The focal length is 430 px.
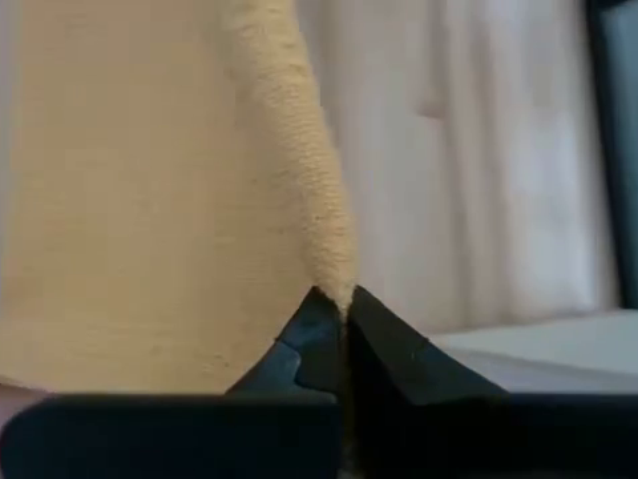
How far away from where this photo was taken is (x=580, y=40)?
1.496 ft

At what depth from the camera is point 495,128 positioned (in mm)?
386

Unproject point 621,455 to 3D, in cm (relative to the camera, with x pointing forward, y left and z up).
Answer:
(3.7, -2.5, -1.8)

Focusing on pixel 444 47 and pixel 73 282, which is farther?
pixel 444 47

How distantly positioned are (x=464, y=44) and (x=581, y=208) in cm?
19.3

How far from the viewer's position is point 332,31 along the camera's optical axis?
0.323 m

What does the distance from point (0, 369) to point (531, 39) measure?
491 millimetres

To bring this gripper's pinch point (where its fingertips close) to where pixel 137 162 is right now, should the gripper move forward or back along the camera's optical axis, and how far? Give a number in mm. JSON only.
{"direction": "forward", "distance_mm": 125}

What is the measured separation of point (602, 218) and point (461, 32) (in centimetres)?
23.1

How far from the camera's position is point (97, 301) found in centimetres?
22.0

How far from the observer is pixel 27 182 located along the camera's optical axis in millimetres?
224

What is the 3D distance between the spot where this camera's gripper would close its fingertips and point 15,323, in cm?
19.1

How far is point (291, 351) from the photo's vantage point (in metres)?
0.071

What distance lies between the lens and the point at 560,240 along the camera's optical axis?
408 mm

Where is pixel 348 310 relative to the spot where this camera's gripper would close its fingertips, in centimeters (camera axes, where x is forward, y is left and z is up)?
(-1.8, -0.1, 0.4)

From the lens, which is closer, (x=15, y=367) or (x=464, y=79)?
(x=15, y=367)

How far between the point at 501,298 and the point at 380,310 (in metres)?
0.312

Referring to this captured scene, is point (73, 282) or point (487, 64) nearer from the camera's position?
point (73, 282)

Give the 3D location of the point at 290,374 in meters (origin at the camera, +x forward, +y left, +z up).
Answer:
(0.063, 0.004, -0.020)

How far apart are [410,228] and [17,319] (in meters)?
0.259

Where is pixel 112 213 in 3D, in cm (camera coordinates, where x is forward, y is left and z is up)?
(22.9, 11.2, 1.4)

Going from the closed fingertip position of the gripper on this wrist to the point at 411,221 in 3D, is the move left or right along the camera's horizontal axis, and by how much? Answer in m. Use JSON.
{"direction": "right", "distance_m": 0.065}

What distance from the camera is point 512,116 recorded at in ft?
1.306

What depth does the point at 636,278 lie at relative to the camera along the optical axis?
447 mm

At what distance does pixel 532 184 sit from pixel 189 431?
42.4 cm
